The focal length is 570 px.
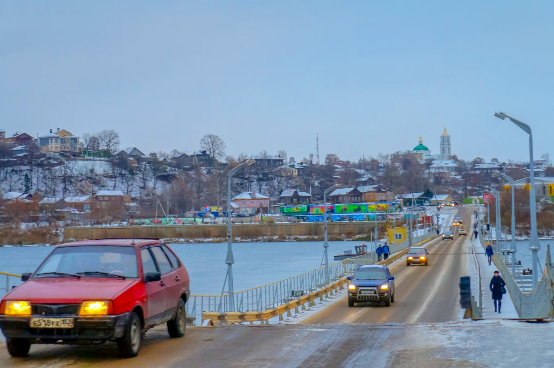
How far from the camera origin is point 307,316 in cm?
2214

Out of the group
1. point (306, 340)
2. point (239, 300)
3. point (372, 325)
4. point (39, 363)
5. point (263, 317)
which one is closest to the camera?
point (39, 363)

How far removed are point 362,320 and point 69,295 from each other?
14197 millimetres

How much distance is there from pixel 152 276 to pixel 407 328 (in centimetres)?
494

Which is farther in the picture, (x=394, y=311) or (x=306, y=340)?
(x=394, y=311)

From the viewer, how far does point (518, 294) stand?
2277 cm

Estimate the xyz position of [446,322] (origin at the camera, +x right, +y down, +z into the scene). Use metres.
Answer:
(3.27, 2.68, 11.09)

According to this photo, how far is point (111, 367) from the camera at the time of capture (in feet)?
23.9

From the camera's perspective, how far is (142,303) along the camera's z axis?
805 centimetres

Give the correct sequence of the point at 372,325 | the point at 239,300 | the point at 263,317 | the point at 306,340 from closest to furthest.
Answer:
the point at 306,340 < the point at 372,325 < the point at 263,317 < the point at 239,300

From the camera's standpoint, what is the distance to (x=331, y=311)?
23703 millimetres

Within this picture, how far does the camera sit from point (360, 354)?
818 cm

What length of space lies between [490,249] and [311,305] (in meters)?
27.0

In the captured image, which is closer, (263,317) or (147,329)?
(147,329)

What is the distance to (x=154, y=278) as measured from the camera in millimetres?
8438

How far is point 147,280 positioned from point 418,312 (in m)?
17.4

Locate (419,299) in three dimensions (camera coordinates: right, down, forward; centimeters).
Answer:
(701, 570, 2819)

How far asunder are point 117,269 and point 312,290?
25.0 meters

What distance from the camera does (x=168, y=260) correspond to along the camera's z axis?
9680mm

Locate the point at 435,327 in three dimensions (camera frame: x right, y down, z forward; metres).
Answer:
(2.85, 2.59, 10.34)

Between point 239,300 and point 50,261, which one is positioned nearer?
point 50,261

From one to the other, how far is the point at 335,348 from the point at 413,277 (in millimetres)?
33396

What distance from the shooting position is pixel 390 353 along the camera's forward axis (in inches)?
321
